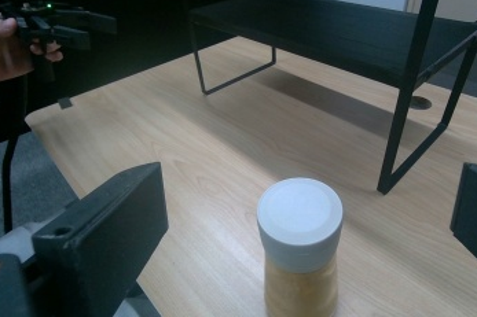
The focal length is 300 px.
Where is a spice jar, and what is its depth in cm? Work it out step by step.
Location: (300, 253)
Edges: (263, 247), (337, 247)
Apparent size = 337 - 263 = 74 px
True size ≈ 5.7 cm
Distance = focal length * true size / apparent size = 300 * 5.7 / 74 = 23.1 cm
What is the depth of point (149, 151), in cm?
56.6
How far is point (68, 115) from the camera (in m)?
0.682
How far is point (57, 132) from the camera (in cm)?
63.4
